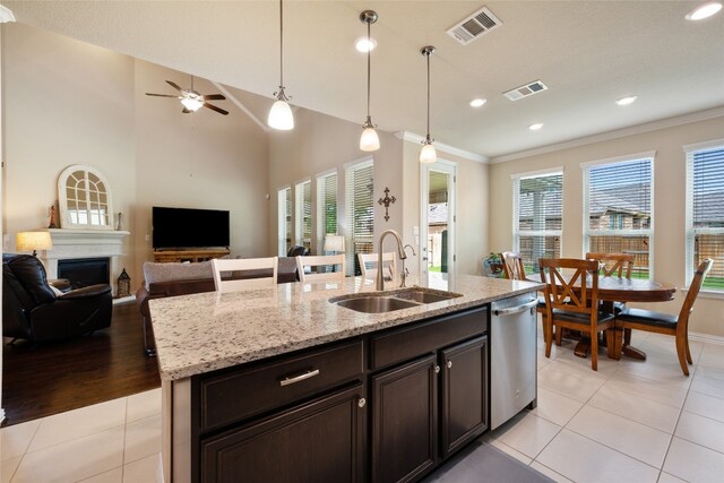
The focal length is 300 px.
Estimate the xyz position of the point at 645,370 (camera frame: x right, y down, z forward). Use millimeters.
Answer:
(2649, 1205, 2840)

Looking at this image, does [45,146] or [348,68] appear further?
[45,146]

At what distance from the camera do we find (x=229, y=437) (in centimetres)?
93

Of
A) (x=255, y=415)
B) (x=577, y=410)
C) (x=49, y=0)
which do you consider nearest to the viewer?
(x=255, y=415)

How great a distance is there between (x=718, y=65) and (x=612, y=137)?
175cm

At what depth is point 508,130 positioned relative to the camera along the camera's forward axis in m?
4.24

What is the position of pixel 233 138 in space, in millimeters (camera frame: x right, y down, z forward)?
(-3440, -2758, 8141)

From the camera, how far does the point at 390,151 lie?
4492 millimetres

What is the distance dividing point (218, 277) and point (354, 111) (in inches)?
99.4

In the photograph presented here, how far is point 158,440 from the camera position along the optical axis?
191 centimetres

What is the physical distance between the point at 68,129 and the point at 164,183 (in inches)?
71.4

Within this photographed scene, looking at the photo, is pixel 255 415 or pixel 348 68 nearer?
pixel 255 415

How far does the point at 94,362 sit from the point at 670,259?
671cm

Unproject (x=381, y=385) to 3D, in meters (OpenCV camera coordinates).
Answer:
(0.09, 0.62, 1.32)

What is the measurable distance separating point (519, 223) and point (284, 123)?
4770 mm

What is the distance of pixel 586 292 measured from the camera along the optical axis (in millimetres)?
2939

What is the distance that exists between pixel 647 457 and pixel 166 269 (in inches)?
161

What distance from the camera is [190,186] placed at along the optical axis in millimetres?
7461

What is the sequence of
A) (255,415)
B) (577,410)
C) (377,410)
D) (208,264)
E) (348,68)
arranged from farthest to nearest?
(208,264)
(348,68)
(577,410)
(377,410)
(255,415)

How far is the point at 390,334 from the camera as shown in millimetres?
1342

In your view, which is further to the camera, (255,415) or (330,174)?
(330,174)

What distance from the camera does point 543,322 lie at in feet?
10.8

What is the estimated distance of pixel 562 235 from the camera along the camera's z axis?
477 centimetres
